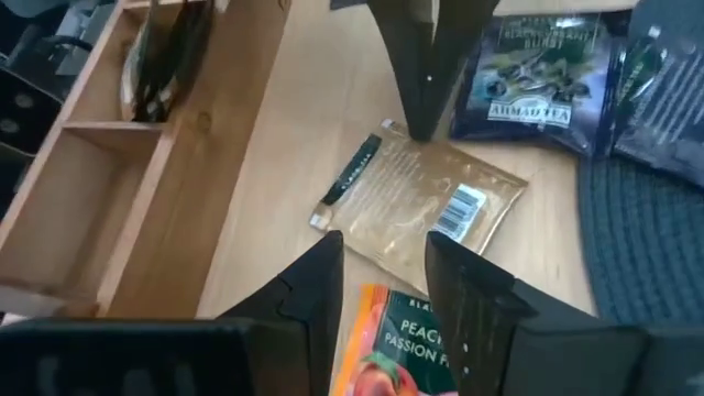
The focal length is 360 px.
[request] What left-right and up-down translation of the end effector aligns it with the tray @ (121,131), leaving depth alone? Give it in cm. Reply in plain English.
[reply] To line the gripper up with the tray @ (121,131), it should move 11.6cm to the left and 2.7cm up.
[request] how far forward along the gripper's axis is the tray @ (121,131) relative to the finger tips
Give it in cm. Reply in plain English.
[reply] The approach depth from the fingertips to the tray @ (121,131) is about 6.8cm.
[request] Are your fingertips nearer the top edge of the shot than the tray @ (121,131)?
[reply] No.
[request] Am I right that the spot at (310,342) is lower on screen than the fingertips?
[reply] Yes.
